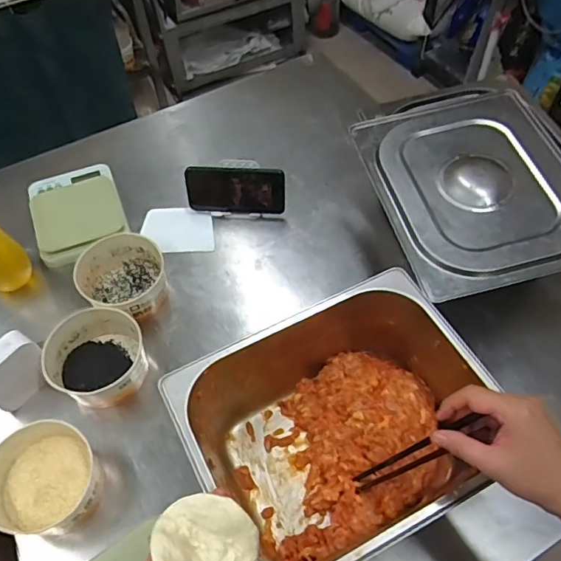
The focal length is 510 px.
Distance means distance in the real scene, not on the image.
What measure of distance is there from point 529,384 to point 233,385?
41.9 centimetres

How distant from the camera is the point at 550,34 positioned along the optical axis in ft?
7.481

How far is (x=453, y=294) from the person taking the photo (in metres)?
0.622

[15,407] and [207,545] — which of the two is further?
[15,407]

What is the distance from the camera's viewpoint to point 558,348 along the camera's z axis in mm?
718

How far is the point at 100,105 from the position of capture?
6.053 feet

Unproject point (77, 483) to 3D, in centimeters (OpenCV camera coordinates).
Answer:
(-25.2, 25.2, 61.5)

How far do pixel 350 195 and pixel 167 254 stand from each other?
1.128 feet

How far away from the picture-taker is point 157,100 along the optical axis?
212.9cm

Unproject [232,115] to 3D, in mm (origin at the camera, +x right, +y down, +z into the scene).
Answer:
(-102, -347, 1109)

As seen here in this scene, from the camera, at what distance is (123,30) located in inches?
76.85

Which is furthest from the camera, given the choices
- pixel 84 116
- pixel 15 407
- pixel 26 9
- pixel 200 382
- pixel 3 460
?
pixel 84 116

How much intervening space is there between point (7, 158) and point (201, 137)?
39.59 inches

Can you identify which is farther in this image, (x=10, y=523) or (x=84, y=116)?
(x=84, y=116)

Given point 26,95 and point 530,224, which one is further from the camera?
point 26,95

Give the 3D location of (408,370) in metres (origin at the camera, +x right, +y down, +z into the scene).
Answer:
(0.174, 0.122, 0.681)

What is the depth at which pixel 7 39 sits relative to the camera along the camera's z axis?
5.403ft

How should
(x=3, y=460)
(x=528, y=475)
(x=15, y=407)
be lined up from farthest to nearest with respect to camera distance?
(x=15, y=407) > (x=3, y=460) > (x=528, y=475)

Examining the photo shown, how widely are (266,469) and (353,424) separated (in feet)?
0.417

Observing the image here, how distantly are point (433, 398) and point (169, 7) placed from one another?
2.346 metres

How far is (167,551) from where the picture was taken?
0.402 meters

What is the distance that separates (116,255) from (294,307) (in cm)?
30.1

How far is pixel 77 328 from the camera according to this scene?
0.738 meters
